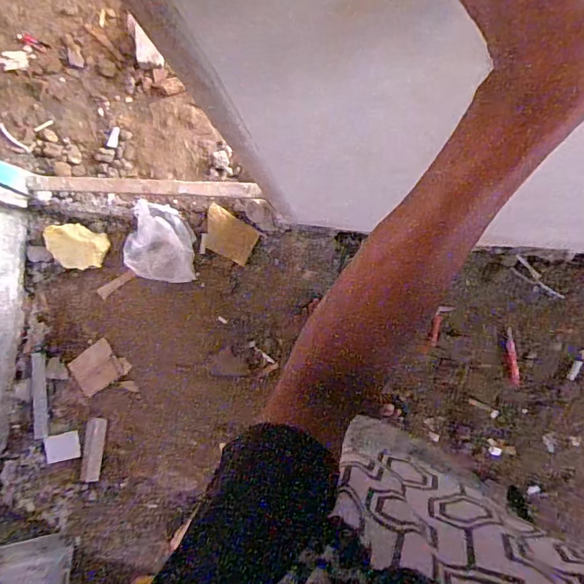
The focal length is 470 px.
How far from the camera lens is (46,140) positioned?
4.736ft

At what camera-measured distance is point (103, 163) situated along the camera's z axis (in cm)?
145.6

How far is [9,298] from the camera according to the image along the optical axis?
4.317 feet

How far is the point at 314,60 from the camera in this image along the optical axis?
60.7 centimetres

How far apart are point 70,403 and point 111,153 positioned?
765 millimetres

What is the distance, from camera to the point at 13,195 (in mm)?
1254

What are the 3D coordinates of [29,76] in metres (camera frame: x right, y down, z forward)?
(-0.809, -0.664, 1.454)

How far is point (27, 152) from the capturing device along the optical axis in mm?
1452

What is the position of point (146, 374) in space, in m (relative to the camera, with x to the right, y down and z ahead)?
(-0.447, 0.254, 1.441)

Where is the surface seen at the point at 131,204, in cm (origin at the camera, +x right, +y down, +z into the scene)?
(-48.4, -26.5, 142.4)

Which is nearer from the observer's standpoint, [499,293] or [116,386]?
[499,293]

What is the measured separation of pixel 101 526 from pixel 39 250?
2.743 feet

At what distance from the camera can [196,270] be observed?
56.72 inches

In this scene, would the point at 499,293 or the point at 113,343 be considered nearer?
the point at 499,293

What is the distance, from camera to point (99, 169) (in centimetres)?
145.6

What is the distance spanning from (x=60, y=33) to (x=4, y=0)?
18.7 centimetres

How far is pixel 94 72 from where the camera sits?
144.0cm

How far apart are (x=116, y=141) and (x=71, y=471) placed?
1005mm

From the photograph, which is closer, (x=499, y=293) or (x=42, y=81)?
(x=499, y=293)

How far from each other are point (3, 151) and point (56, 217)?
250 mm

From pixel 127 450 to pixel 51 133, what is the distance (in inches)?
39.43
